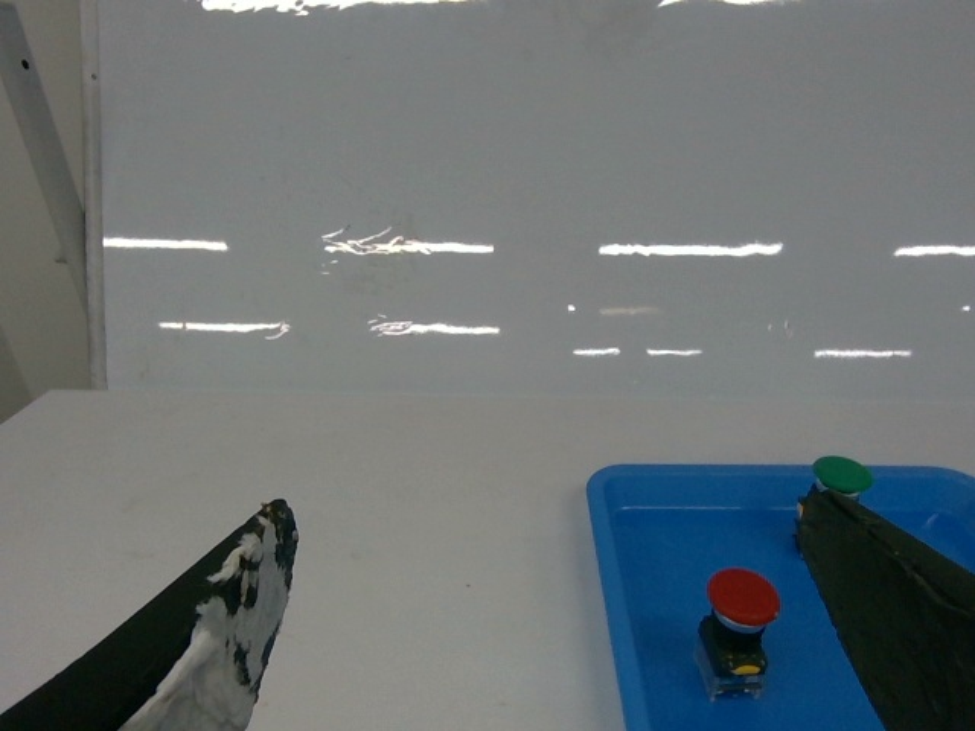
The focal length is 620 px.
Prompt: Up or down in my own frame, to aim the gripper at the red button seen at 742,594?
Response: down

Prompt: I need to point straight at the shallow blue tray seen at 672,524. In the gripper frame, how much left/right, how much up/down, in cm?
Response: right 12.7, down 27.0

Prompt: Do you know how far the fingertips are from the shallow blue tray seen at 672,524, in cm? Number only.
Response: 41.0

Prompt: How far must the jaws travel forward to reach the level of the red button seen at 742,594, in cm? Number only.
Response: 15.1

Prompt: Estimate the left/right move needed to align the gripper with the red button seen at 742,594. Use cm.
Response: right 12.3

